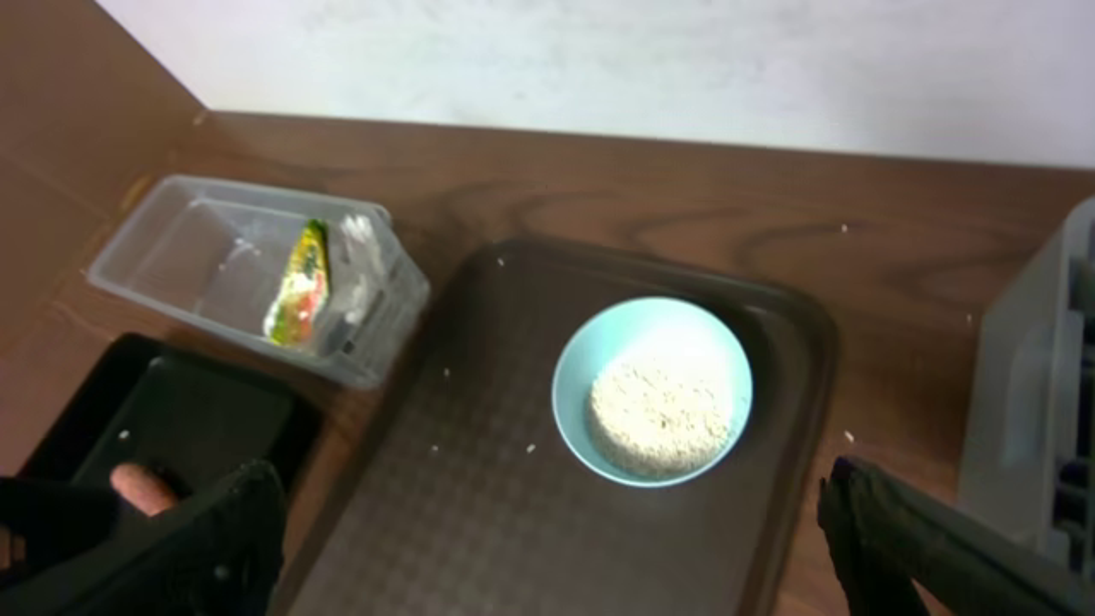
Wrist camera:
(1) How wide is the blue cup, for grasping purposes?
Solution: roughly 0.120 meters
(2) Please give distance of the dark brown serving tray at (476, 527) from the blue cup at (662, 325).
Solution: Around 0.186 meters, point to point.
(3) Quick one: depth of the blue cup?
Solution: 0.367 meters or so.
